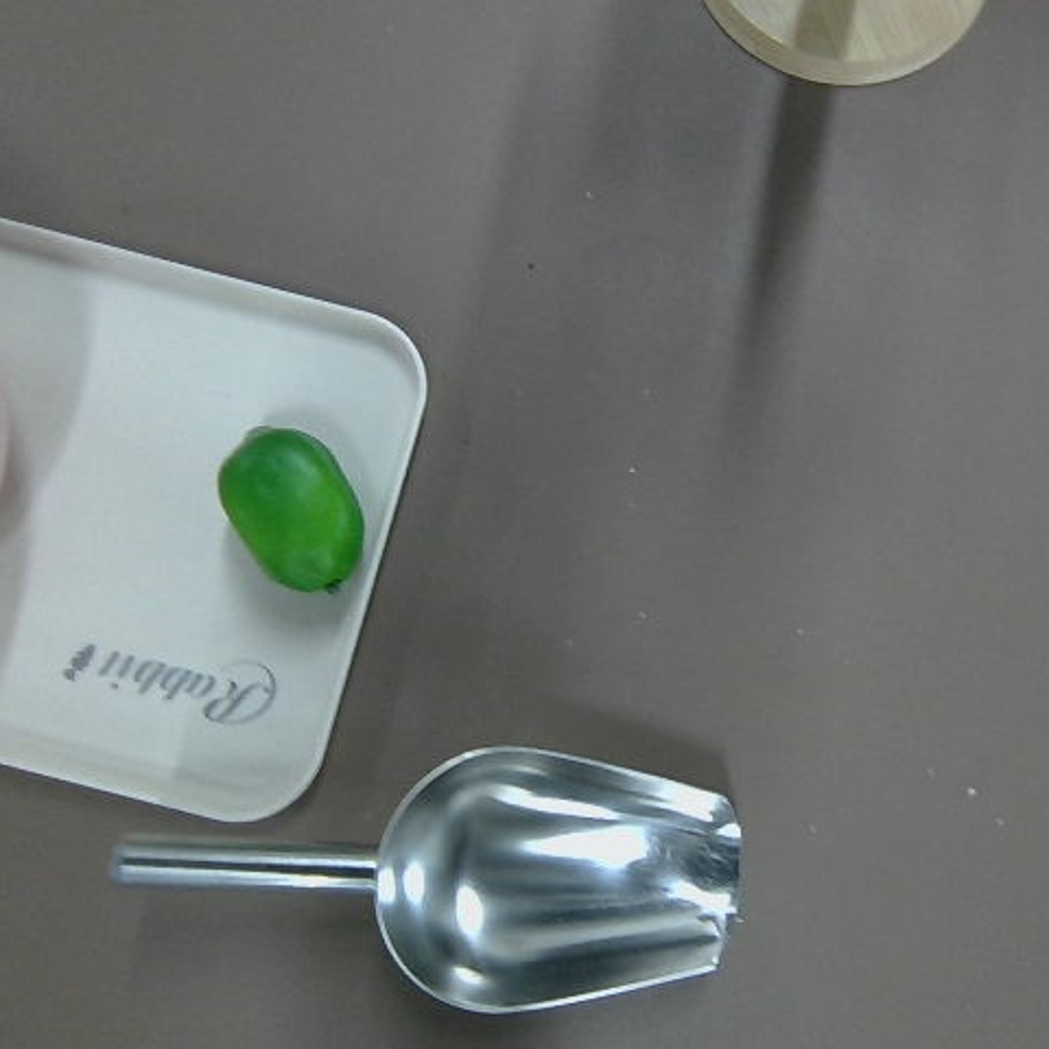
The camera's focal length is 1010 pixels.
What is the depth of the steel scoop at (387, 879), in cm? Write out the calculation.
Physical size ~ 24.0 cm
Opposite edges: (116, 879), (737, 879)
Apparent size = 737 - 116 = 621 px
Depth = focal length * physical size / apparent size = 1010 * 24.0 / 621 = 39.0 cm
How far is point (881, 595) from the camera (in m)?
0.45
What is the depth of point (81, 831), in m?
0.41
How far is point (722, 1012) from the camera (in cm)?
41.8
